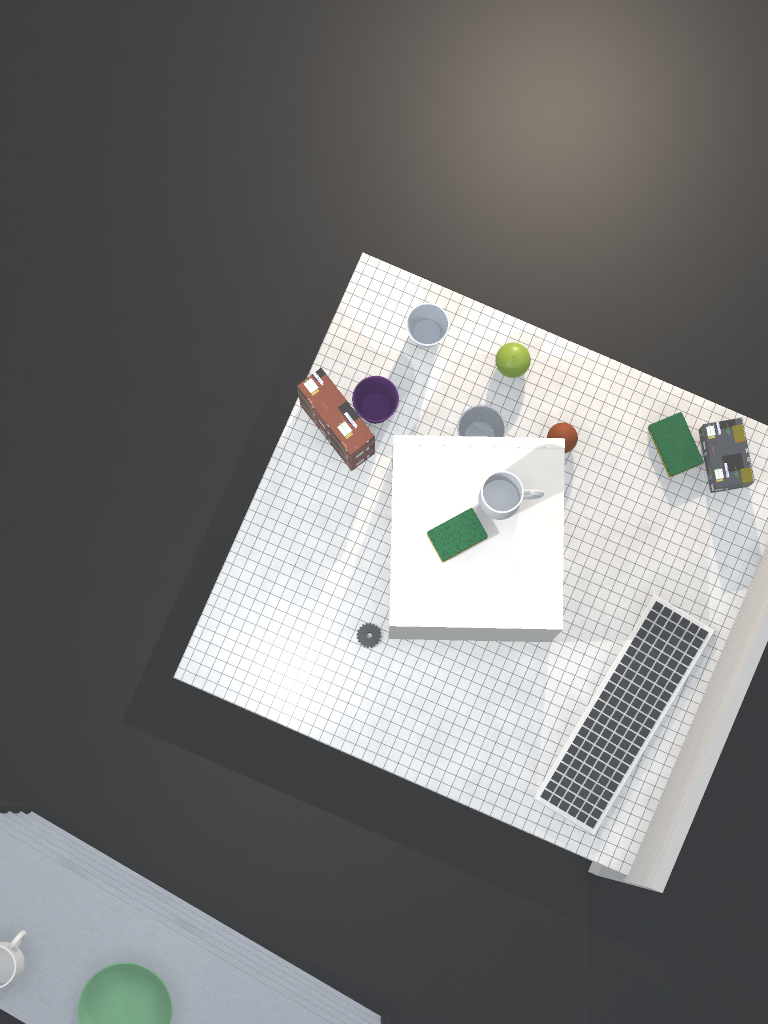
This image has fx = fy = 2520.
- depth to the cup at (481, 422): 4.65 m
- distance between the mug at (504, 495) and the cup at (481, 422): 0.36 m
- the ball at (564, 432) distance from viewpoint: 4.59 m
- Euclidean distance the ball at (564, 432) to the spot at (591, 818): 0.70 m
